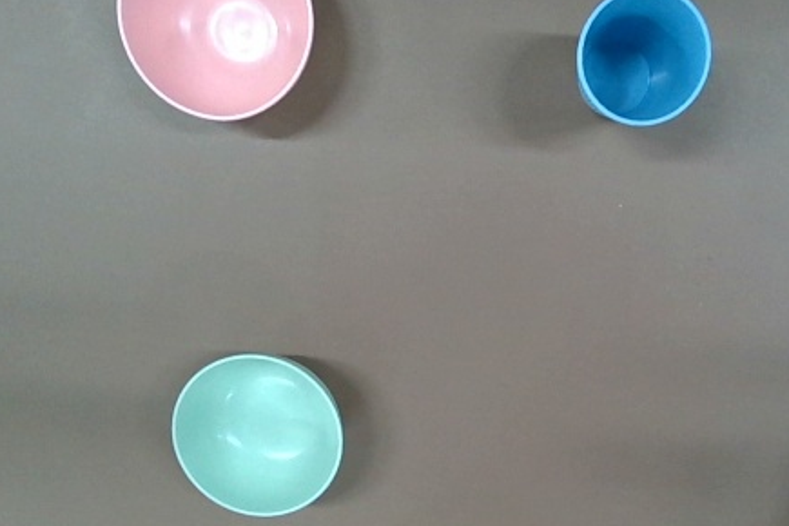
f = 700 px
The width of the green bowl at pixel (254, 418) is 13 cm.
